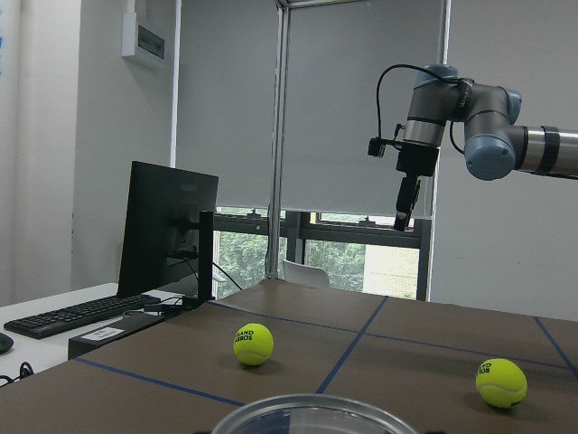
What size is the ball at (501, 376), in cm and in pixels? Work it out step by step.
Physical size: about 6.7 cm
Endpoints: (501, 359), (501, 408)
Apparent size = 408 - 359 = 49 px
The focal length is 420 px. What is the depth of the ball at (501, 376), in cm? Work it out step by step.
Depth = focal length * physical size / apparent size = 420 * 6.7 / 49 = 57.4 cm
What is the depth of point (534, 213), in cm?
214.5
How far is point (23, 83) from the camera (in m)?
2.176
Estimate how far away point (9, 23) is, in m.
2.092
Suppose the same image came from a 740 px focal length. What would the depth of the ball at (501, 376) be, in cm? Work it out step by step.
Depth = focal length * physical size / apparent size = 740 * 6.7 / 49 = 101.2 cm
